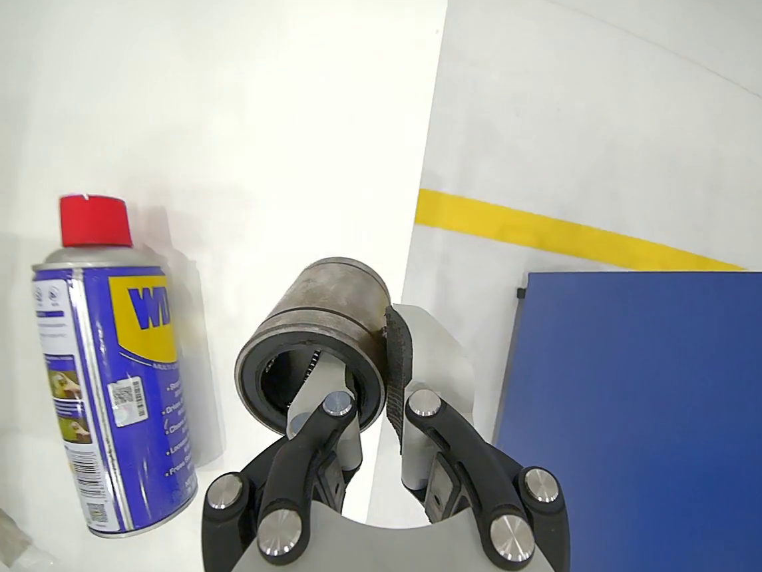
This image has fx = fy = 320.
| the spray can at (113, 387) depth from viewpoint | 0.165 metres. |
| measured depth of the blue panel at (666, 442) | 0.459 metres. |
